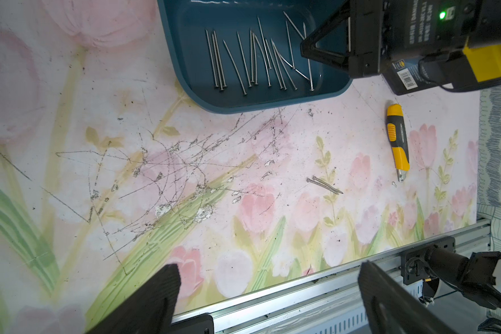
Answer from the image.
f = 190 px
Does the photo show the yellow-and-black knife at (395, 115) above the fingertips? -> Yes.
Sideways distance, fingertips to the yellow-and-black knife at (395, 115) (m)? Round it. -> Roughly 0.25 meters to the right.
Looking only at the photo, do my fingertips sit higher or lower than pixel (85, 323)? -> The fingertips are higher in the photo.
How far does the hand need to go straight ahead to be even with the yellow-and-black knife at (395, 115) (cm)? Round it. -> It's 32 centimeters.
